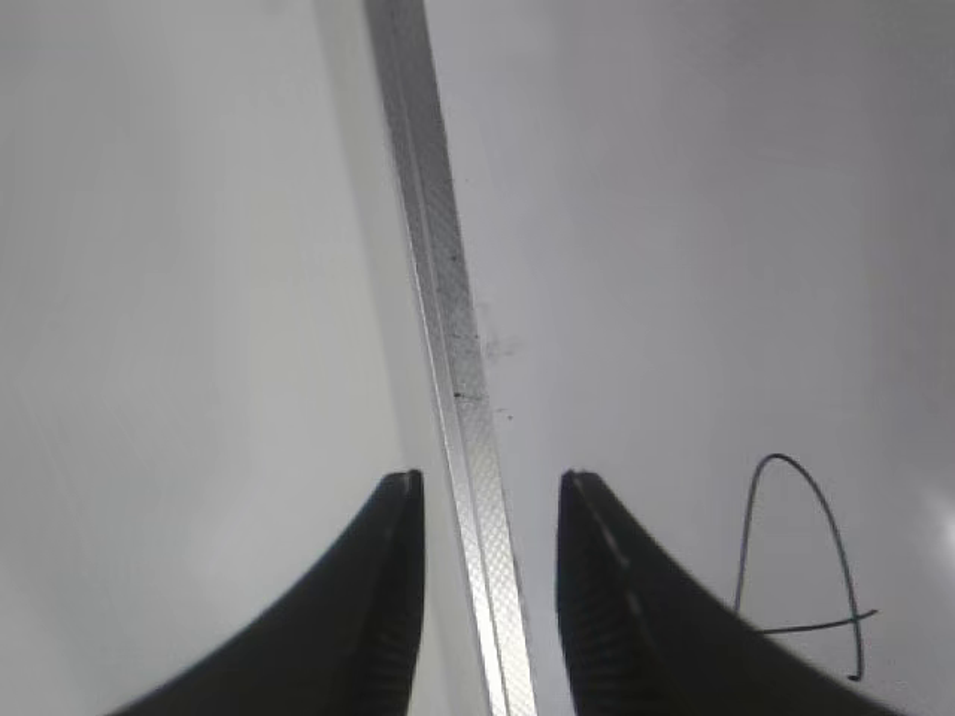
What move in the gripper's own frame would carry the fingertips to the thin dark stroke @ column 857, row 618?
15.7 cm to the right, 15.1 cm down, 14.8 cm forward
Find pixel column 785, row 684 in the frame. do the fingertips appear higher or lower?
higher
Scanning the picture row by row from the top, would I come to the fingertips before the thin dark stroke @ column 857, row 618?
yes
